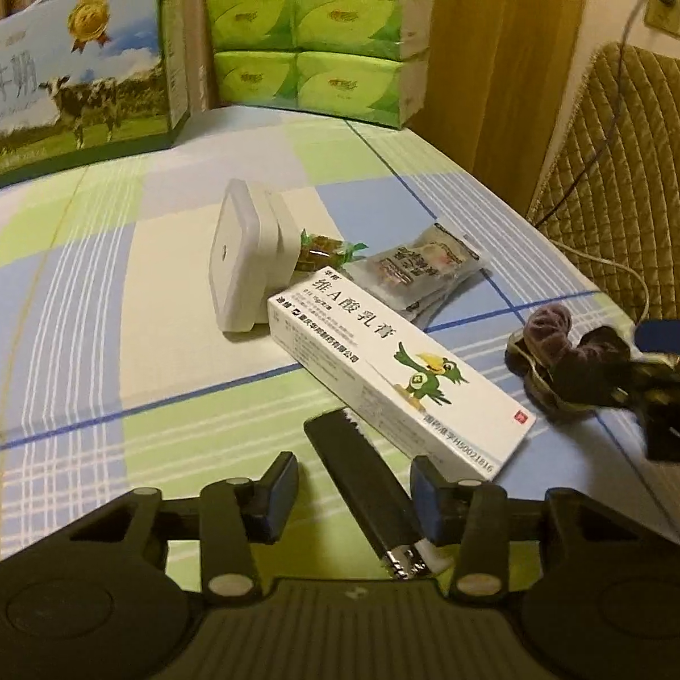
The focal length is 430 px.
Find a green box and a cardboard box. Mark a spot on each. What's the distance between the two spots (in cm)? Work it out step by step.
Green box: at (387, 29), depth ≈ 33.3 cm
Cardboard box: at (438, 408), depth ≈ 16.0 cm
Offset across the image ≈ 35.6 cm
Depth offset = 33.3 - 16.0 = 17.3 cm
Distance = √(offset across the image² + depth offset²) = √(35.6² + 17.3²) = 39.6 cm
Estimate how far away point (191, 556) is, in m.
0.138
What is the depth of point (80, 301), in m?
0.224
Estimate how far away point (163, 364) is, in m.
0.198
